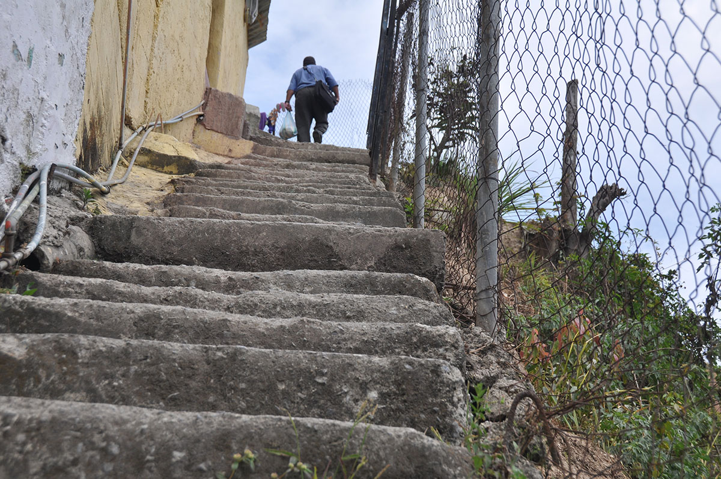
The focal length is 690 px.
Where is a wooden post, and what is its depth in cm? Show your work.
Position in the image: (569, 172)
Endpoints: (566, 252), (571, 81)
Size in the image = √((571 - 566)² + (252 - 81)²) = 171 px
Real size ≈ 114.0 cm
Distance = focal length · real size / size in the image = 690 · 114.0 / 171 = 460.0 cm
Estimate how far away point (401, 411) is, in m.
3.277
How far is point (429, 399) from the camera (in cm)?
328.6
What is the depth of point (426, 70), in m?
5.610
